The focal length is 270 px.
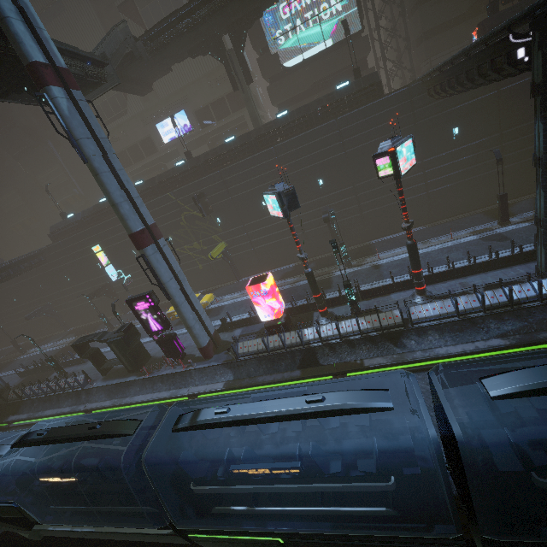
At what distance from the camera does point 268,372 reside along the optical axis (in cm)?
1770

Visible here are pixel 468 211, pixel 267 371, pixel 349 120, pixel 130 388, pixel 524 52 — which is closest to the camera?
pixel 524 52

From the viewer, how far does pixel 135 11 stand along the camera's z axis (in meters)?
35.9

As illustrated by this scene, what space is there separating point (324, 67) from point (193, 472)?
125 feet

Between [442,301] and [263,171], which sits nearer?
[442,301]

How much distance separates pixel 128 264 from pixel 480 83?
123 feet

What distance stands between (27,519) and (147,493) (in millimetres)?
5084

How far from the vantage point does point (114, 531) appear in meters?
9.44

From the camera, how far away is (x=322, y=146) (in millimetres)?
25047

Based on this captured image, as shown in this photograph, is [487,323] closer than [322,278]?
Yes

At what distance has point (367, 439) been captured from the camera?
770 centimetres

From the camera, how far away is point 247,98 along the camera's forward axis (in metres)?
27.0

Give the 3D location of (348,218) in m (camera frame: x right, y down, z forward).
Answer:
(7.52, -5.54, 27.50)

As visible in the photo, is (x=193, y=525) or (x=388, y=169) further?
(x=388, y=169)

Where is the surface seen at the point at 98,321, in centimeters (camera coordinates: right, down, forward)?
(-2528, 699, 3956)

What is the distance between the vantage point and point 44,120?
4403 cm

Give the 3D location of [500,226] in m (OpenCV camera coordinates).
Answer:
(17.46, -3.58, 21.05)

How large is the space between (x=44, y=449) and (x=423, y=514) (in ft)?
48.7

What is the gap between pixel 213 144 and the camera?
135 feet

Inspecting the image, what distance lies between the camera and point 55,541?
1288cm

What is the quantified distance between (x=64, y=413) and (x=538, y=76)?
116 ft

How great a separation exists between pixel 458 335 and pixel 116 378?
25013mm

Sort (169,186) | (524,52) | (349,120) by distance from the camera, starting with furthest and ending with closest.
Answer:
(169,186) > (349,120) > (524,52)
